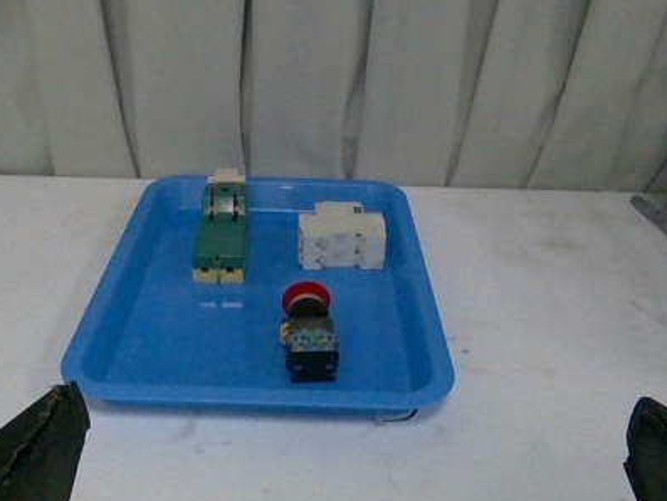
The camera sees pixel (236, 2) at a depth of 25 inches.
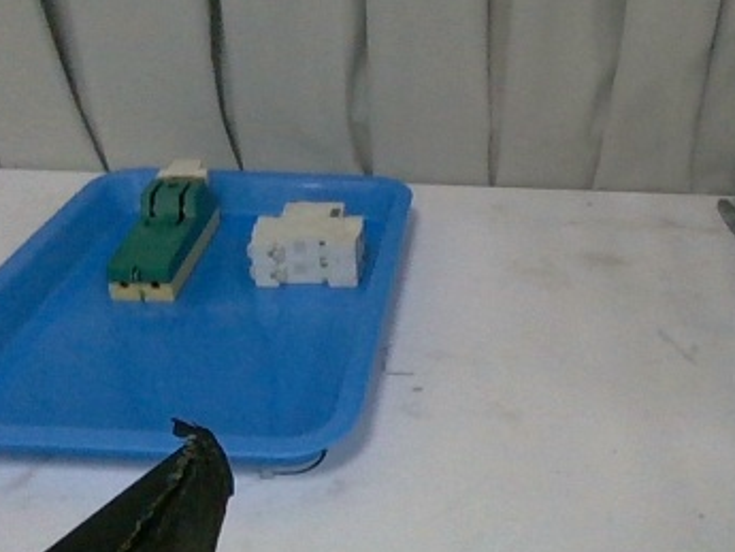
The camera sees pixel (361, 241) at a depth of 24 inches.
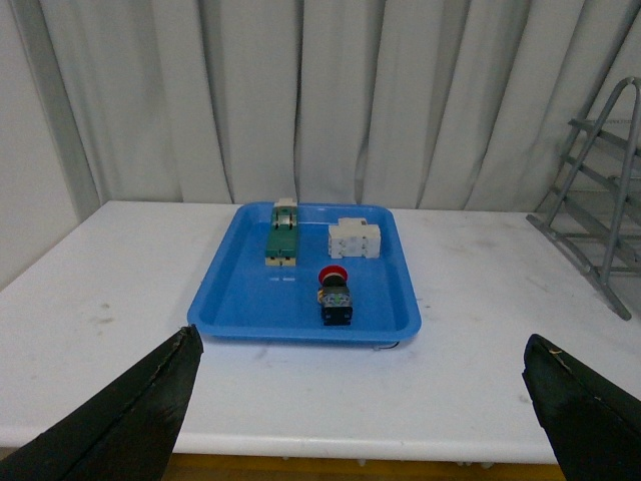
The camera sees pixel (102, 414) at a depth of 3 inches.
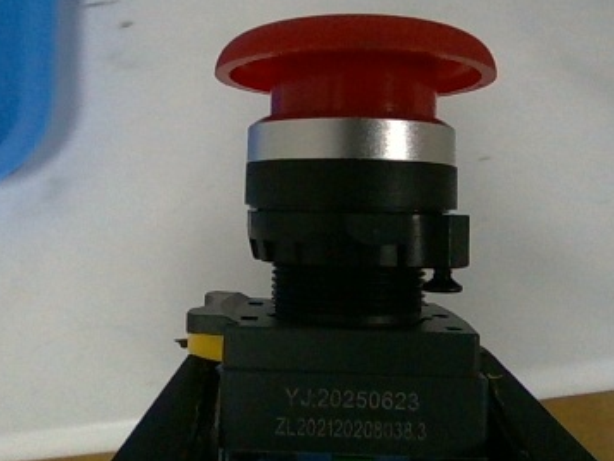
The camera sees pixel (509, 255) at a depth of 11 inches.
